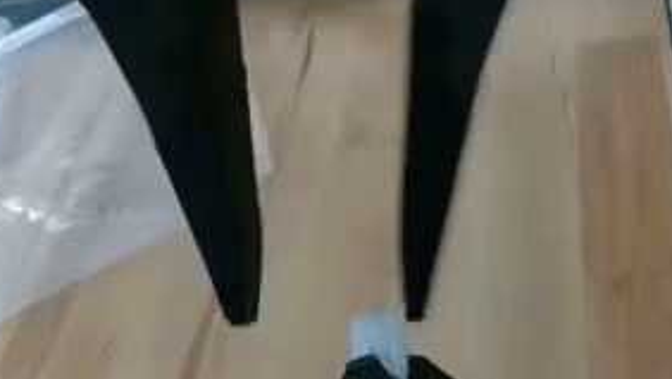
> Does the camera see the point at (539,179) from a shorter distance than the point at (229,218)?
[1] Yes
[2] No
[2]
> In terms of depth, which comes first from the camera: the point at (444,191) or the point at (654,44)?
[1] the point at (654,44)
[2] the point at (444,191)
[2]
> So how far away from us is the point at (208,108) in this picture?
[1] 7.2 centimeters
[2] 12.9 centimeters
[2]
> So how far is the point at (489,158) from the point at (229,218)?
[1] 215.9 centimeters
[2] 112.7 centimeters
[3] 58.8 centimeters
[4] 30.7 centimeters
[4]
> What's the z-distance of the point at (489,158) from the camera?
[1] 84.4 centimeters
[2] 42.1 centimeters
[2]
